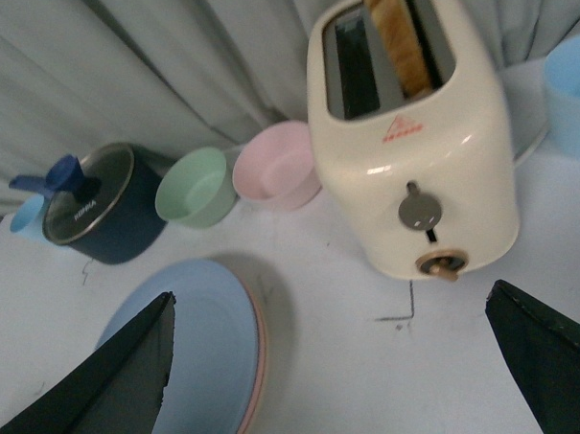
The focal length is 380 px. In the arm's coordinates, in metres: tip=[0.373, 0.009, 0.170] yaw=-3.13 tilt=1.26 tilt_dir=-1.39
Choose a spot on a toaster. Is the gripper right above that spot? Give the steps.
Toaster: at (413, 137)
Spot straight below the gripper: below the picture
Offset right in the picture ≈ 0.036 m
Offset up in the picture ≈ 0.131 m
Picture right, in the arm's axes = (cos(yaw), sin(yaw)) = (cos(-3.13), sin(-3.13)) = (-1.000, -0.012)
Picture up, in the arm's axes = (-sin(yaw), cos(yaw)) = (0.012, -1.000)
Move = offset right · picture right + offset up · picture up = 0.036 · (-1.000, -0.012) + 0.131 · (0.012, -1.000) = (-0.034, -0.131) m
Goal = tip + move = (0.373, 0.009) + (-0.034, -0.131) = (0.339, -0.122) m
Distance to move = √((-0.034)² + (-0.131)²) = 0.135 m
Lined up (within 0.02 m)? 0.135 ≥ 0.02, so no
